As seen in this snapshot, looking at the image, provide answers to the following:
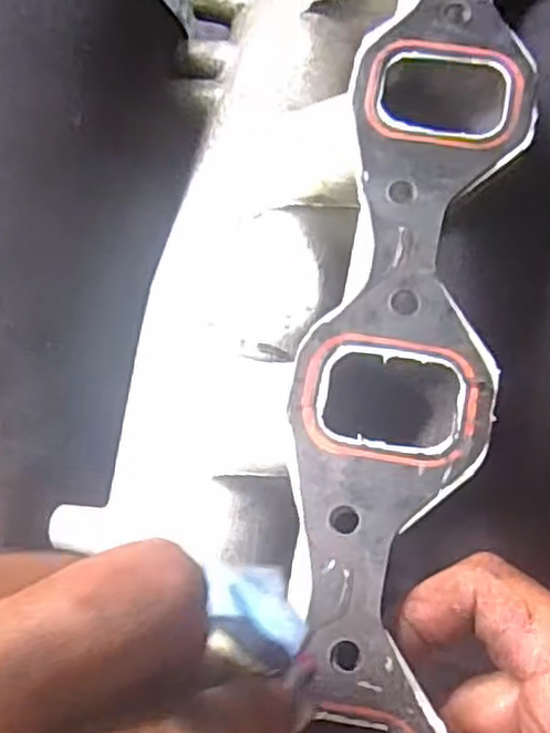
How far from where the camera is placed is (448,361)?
227 mm

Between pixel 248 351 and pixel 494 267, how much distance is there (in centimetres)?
9.7

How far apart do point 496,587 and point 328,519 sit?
0.051 m

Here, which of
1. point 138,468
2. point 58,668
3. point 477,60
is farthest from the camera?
point 138,468

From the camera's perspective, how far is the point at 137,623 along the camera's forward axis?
13.5 centimetres

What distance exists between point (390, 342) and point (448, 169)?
61mm

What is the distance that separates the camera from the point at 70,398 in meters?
0.300

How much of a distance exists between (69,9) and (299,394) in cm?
16.7

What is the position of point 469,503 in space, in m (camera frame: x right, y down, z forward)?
(0.077, 0.055, 0.293)

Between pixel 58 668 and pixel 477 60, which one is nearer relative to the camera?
pixel 58 668

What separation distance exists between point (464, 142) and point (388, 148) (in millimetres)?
24

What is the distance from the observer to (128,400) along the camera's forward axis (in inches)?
12.08

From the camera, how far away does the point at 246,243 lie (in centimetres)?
30.8

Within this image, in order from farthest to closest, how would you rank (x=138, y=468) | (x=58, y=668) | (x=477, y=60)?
(x=138, y=468), (x=477, y=60), (x=58, y=668)

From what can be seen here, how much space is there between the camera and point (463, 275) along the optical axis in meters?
0.293

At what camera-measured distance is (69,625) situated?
5.09 inches

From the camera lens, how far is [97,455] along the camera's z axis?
30.1 centimetres

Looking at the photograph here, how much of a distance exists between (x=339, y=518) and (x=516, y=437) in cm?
11.0

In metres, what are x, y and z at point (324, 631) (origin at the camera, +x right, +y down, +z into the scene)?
(0.013, 0.073, 0.201)

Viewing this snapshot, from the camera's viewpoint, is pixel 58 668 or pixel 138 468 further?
pixel 138 468

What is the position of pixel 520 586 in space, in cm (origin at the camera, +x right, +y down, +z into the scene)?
(6.8, 6.1, 19.8)

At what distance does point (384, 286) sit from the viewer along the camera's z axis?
0.239 metres
